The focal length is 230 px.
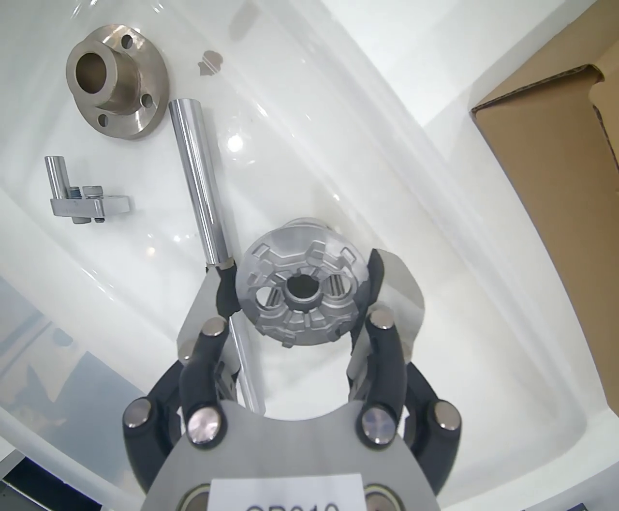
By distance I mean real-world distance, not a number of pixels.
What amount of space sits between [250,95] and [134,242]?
0.446 ft

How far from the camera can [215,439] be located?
0.171 feet

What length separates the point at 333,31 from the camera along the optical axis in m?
0.124

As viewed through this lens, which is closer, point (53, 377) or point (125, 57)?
point (125, 57)

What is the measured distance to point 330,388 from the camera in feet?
0.680

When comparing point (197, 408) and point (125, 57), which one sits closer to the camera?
point (197, 408)

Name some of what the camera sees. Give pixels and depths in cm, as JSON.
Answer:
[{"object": "round toothed hub", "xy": [281, 262], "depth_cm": 10.3}, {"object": "small bolted bracket", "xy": [90, 206], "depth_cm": 14.0}, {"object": "shiny steel rod", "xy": [198, 178], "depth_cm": 14.1}, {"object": "brown flange", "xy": [119, 92], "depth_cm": 12.3}]

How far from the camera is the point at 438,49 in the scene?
0.124 metres

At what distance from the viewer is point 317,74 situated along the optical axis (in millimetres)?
132

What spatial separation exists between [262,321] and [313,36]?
6.18 inches

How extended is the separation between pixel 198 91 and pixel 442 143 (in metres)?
0.154

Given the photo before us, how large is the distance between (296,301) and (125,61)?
6.46 inches

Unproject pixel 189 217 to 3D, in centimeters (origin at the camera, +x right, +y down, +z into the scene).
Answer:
(-8.3, -2.2, 16.7)

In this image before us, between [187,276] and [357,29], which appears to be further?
[187,276]

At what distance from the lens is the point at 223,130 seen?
146 millimetres

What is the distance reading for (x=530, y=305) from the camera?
0.168 meters

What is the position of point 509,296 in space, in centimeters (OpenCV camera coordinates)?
(15.6, 3.7, 16.7)

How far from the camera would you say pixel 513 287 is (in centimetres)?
16.5
